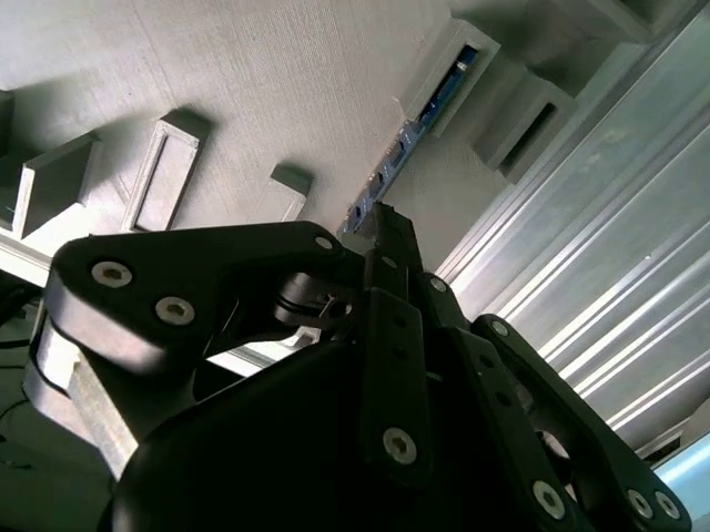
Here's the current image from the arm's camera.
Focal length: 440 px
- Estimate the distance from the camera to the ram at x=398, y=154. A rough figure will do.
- Its depth is about 0.16 m.
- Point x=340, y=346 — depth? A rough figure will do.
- About 0.09 m from the camera.
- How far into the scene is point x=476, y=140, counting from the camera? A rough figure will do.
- Depth: 0.18 m.
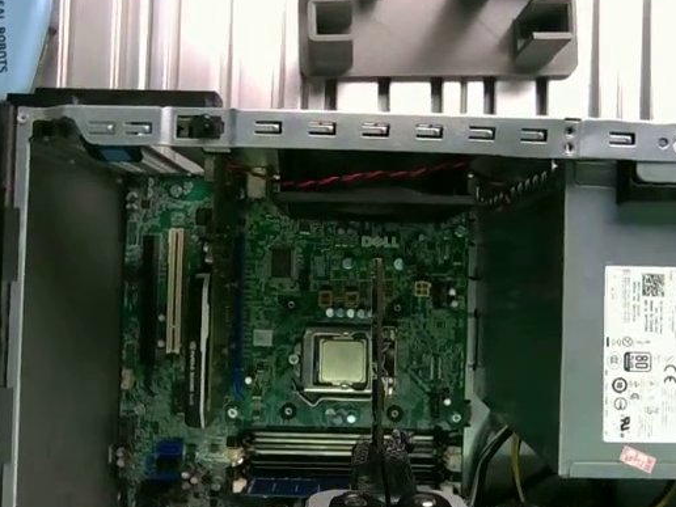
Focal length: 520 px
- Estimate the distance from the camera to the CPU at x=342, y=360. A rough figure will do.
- Its depth is about 0.36 m.
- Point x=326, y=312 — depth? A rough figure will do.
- About 0.36 m from the camera.
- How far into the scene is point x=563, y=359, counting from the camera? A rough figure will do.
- Depth: 0.23 m.
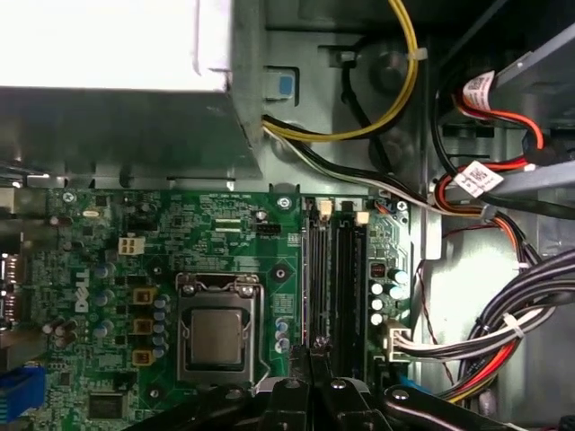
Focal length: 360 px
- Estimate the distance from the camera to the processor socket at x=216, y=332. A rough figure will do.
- Its depth is about 0.21 m.
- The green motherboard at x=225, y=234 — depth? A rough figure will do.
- About 0.22 m from the camera.
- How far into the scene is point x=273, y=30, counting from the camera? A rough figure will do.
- Depth: 0.23 m.
